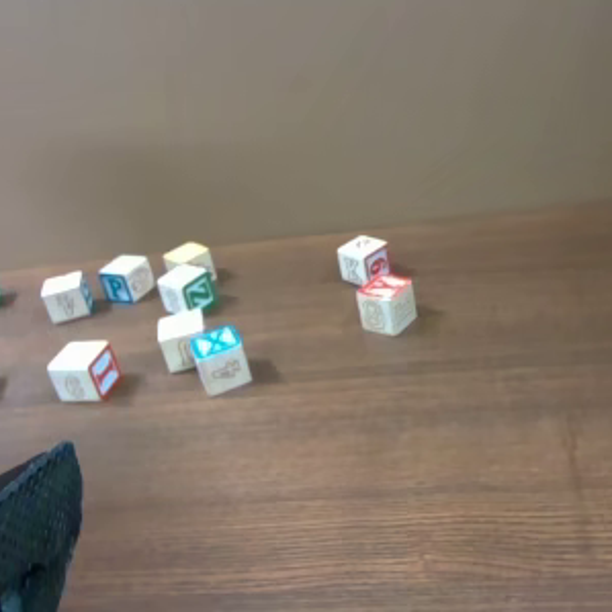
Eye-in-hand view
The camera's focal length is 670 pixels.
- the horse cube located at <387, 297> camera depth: 46 cm.
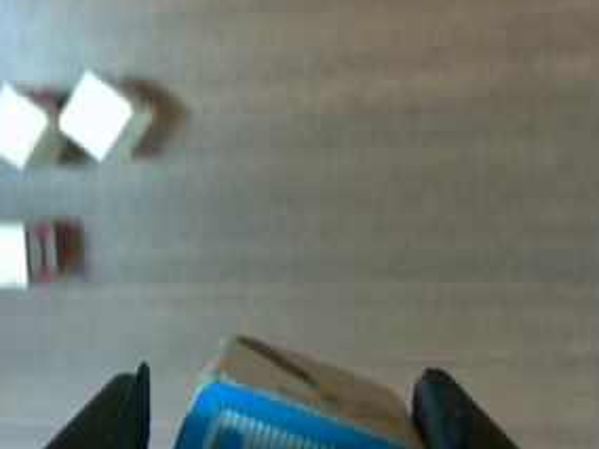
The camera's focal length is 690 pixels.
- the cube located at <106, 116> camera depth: 32 cm.
